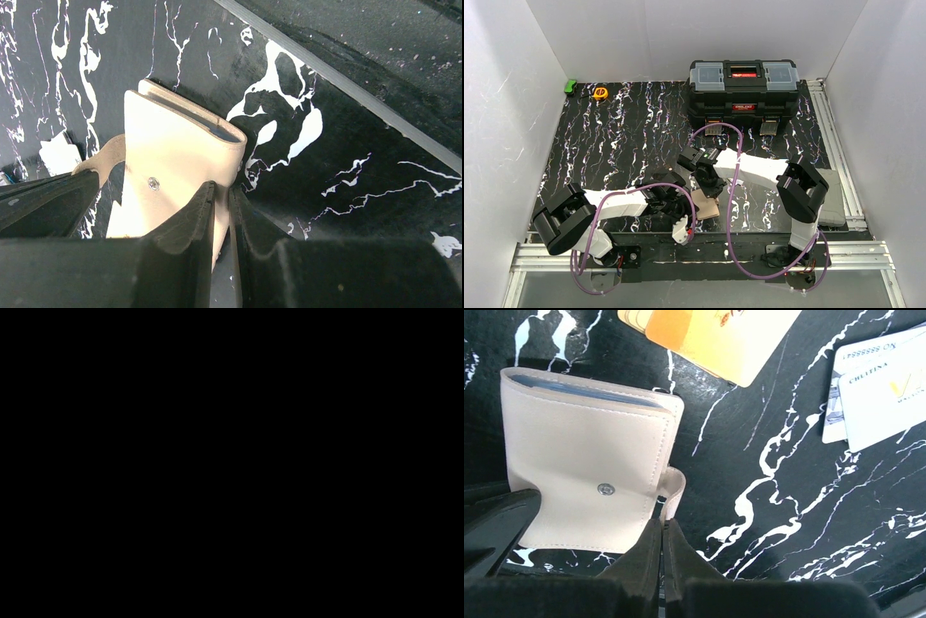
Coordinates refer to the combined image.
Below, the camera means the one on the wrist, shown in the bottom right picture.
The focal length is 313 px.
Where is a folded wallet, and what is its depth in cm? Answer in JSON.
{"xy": [584, 474], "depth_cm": 15.5}
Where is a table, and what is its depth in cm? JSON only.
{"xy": [807, 496], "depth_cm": 20.8}
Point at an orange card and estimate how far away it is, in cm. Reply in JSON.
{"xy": [710, 338], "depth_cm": 12.9}
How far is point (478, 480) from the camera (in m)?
0.168
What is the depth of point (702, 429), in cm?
16.4
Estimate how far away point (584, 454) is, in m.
0.147
